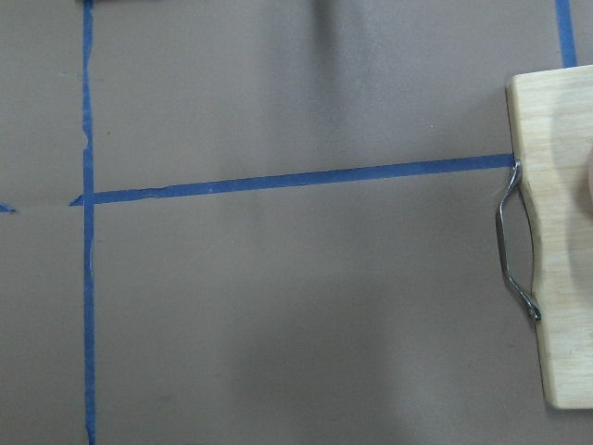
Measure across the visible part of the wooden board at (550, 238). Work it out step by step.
Physical size ≈ 23.8 cm
Opposite edges: (550, 70), (550, 403)
Size in the image = 403 − 70 = 333 px
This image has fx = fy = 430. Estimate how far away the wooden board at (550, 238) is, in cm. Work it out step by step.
Depth = focal length × physical size ÷ size in the image = 430 × 23.8 ÷ 333 = 30.7 cm
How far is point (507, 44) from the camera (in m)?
0.335
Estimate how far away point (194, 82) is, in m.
0.374
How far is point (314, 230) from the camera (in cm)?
34.7
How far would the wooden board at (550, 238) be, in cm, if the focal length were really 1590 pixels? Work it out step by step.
Depth = focal length × physical size ÷ size in the image = 1590 × 23.8 ÷ 333 = 113.6 cm
